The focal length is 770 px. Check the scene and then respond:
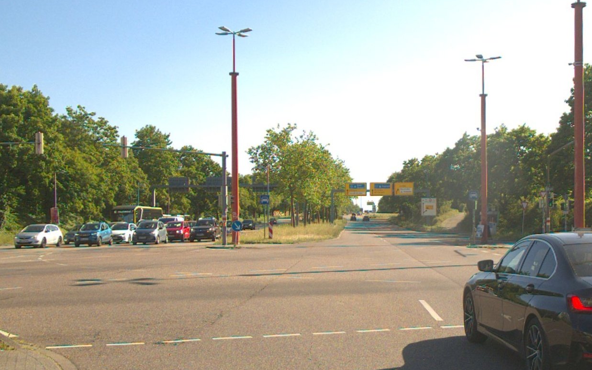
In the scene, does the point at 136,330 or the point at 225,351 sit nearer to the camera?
the point at 225,351

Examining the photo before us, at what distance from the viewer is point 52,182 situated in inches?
2970

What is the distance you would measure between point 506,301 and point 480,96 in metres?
47.7

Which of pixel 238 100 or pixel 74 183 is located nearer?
pixel 238 100

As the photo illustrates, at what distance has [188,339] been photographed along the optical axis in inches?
407

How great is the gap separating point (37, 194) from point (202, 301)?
205 feet

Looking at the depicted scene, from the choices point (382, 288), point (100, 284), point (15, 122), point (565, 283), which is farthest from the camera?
point (15, 122)

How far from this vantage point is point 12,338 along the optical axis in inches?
407

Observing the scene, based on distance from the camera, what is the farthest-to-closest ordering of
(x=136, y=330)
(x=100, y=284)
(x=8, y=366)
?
1. (x=100, y=284)
2. (x=136, y=330)
3. (x=8, y=366)

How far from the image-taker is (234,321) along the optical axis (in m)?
12.0

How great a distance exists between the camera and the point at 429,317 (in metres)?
12.4

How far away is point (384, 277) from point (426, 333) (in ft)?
32.8

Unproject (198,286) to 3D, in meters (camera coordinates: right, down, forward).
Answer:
(-2.26, 2.26, 18.10)

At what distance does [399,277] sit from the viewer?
20.6 m

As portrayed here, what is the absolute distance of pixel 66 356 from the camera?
9.21 m

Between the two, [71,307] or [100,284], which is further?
[100,284]

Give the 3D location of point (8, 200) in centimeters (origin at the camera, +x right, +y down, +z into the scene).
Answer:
(-2494, 131, 6939)

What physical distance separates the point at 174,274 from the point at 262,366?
13.7 meters

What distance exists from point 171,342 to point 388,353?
2.91m

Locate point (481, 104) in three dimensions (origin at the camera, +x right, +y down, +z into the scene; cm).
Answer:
(1319, -546, 5452)

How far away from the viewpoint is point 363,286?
1798cm

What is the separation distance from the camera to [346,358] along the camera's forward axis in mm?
8948

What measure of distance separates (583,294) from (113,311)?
879cm
